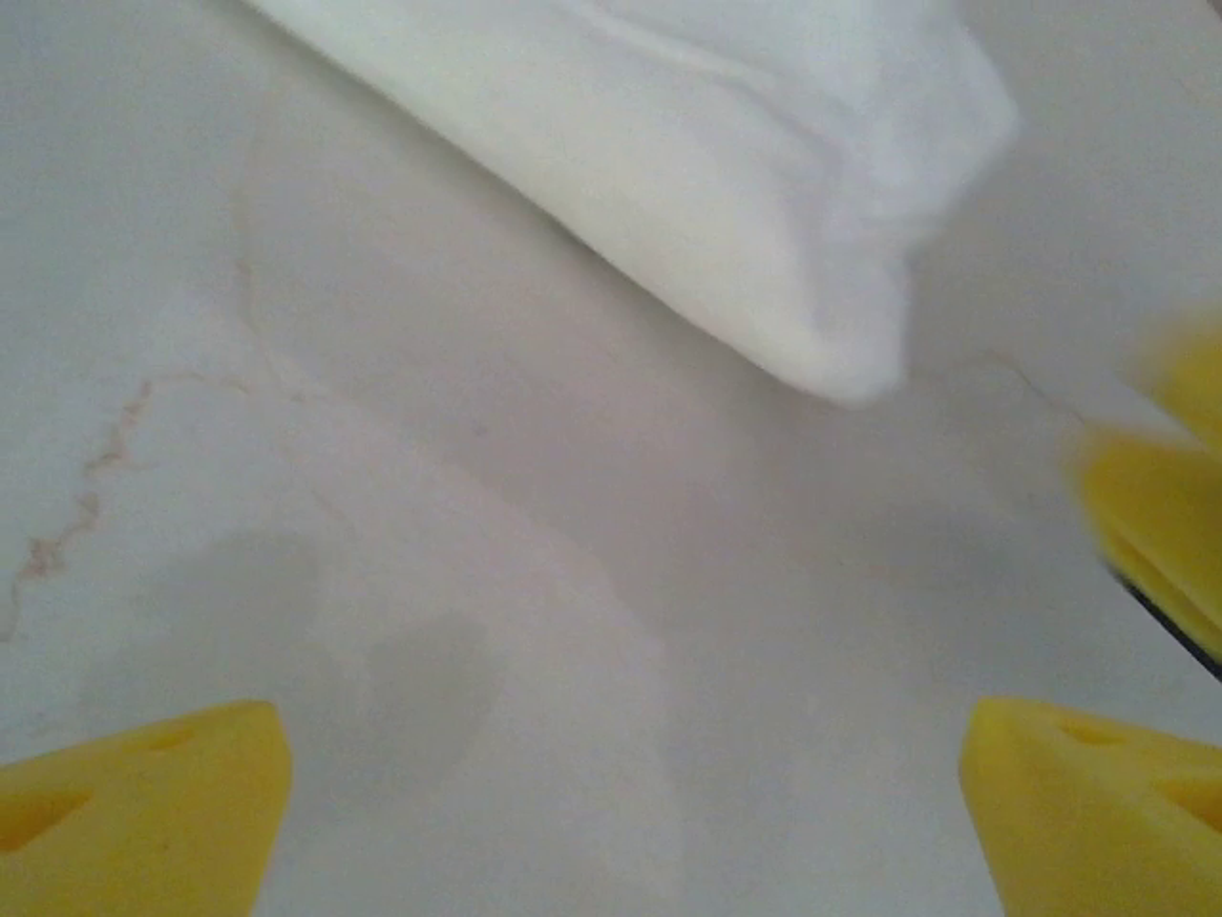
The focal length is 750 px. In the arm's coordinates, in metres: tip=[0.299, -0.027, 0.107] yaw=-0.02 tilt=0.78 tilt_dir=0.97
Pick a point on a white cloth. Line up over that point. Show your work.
White cloth: pixel (757, 153)
Spot straight below the gripper: (438, 673)
Offset right in the picture ≈ 0.059 m
Offset up in the picture ≈ 0.118 m
Picture right, in the arm's axes = (cos(yaw), sin(yaw)) = (cos(-0.02), sin(-0.02)) = (1.000, -0.020)
Picture up, in the arm's axes = (-sin(yaw), cos(yaw)) = (0.020, 1.000)
Move = offset right · picture right + offset up · picture up = 0.059 · (1.000, -0.020) + 0.118 · (0.020, 1.000) = (0.061, 0.117) m
Goal = tip + move = (0.299, -0.027) + (0.061, 0.117) = (0.360, 0.090) m
Length of the move = √(0.061² + 0.117²) = 0.132 m
Already lined up (within 0.02 m)? 0.132 ≥ 0.02, so no
